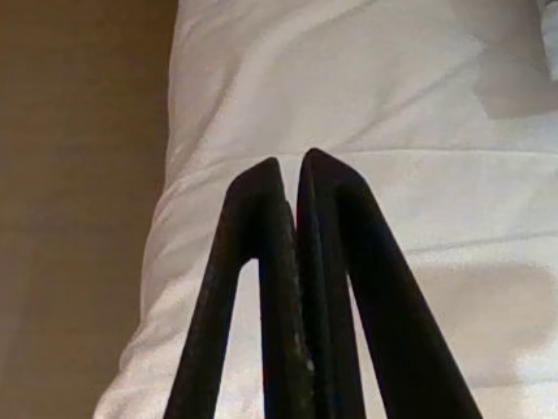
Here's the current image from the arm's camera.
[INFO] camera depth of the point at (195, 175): 52 centimeters
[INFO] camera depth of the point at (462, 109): 53 centimeters
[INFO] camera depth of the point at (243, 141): 52 centimeters
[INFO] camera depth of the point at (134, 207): 129 centimeters
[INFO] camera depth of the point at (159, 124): 142 centimeters
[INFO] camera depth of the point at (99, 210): 128 centimeters
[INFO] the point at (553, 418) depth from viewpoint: 41 centimeters
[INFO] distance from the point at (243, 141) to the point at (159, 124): 92 centimeters
